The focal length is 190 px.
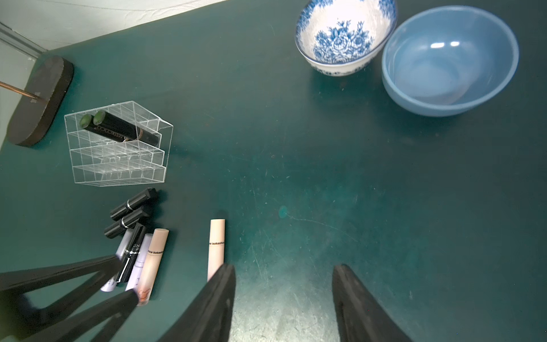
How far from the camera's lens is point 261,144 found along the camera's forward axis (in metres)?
0.29

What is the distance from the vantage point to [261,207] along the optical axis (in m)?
0.26

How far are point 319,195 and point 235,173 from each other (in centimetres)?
12.6

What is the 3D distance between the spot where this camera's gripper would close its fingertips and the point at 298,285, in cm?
15.5

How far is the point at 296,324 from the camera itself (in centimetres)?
21.7

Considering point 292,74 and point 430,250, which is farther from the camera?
point 292,74

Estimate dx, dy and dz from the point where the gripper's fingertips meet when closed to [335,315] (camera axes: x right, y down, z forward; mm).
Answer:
(61, 101, 114)

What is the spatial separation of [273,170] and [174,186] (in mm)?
168

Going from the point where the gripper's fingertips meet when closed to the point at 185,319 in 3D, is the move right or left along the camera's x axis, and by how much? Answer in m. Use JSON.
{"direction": "left", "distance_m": 0.028}

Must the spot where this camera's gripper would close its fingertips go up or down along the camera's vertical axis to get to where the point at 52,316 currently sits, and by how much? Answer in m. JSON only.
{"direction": "down", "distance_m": 0.041}

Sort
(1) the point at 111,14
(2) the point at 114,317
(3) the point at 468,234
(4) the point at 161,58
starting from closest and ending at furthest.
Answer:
(2) the point at 114,317, (3) the point at 468,234, (4) the point at 161,58, (1) the point at 111,14

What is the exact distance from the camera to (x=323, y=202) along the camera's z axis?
242 mm

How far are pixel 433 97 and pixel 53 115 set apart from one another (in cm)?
74.7

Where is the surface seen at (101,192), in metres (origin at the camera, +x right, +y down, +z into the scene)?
(-0.326, 0.044, 0.350)

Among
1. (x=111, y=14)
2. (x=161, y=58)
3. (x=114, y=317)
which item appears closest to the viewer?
(x=114, y=317)

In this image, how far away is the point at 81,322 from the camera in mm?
131

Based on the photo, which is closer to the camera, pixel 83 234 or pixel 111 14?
pixel 83 234

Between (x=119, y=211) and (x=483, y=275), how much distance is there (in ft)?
1.54

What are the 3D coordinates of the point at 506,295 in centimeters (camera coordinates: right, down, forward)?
(21.1, 11.2, 17.7)

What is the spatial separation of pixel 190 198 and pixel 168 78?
0.781 feet

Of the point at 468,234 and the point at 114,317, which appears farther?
the point at 468,234

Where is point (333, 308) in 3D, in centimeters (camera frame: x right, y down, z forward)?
(5.9, 14.6, 21.1)

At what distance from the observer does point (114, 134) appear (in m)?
0.27

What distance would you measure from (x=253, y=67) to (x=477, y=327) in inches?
15.86

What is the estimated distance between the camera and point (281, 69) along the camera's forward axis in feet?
1.02

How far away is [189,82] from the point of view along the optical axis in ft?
1.18

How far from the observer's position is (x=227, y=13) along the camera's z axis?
0.38 m
